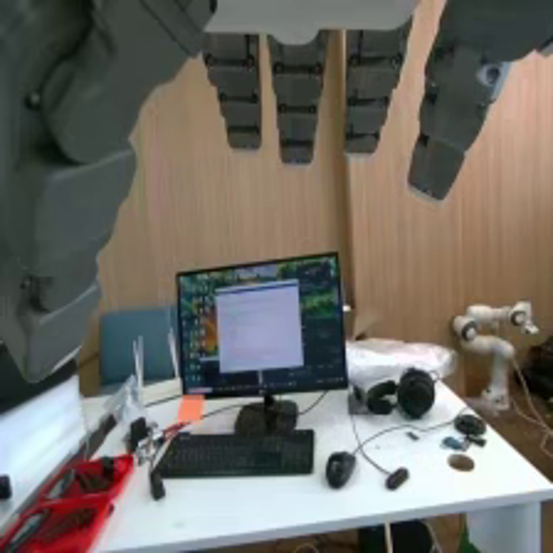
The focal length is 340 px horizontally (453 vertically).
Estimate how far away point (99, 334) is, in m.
2.691
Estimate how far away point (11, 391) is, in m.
1.044
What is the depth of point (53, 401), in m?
1.188
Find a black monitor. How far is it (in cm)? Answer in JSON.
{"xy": [270, 329], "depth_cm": 109.4}
